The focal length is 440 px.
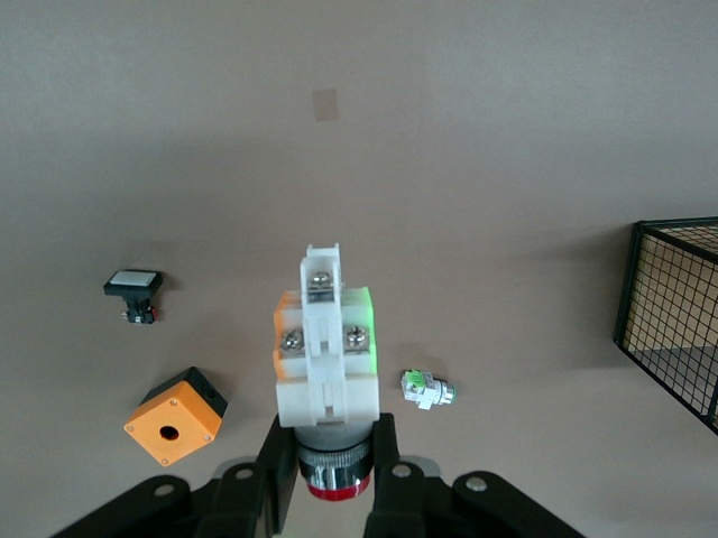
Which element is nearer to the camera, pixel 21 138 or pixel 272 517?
pixel 272 517

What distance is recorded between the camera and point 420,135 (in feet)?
1.44

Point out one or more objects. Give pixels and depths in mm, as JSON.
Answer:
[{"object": "orange box", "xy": [174, 418], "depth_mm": 482}]

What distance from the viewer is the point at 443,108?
0.43m

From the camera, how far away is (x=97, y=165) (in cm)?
44.1

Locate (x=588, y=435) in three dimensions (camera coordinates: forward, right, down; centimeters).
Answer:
(59.1, 31.0, 22.2)

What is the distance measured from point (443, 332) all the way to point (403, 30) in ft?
1.07

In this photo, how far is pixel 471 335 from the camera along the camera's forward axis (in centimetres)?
52.8

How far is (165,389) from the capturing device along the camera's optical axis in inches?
20.28

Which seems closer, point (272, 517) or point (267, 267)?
point (272, 517)

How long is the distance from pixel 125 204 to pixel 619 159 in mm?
525

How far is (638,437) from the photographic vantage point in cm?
59.4

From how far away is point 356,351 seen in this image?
0.431 feet

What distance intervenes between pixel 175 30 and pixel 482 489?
1.482 feet

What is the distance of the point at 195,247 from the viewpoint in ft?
1.56

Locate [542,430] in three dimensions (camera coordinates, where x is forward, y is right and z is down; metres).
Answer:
(0.586, 0.244, 0.213)

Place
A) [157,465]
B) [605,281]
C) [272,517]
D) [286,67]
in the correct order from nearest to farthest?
1. [272,517]
2. [286,67]
3. [605,281]
4. [157,465]

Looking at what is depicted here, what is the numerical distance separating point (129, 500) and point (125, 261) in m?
0.43
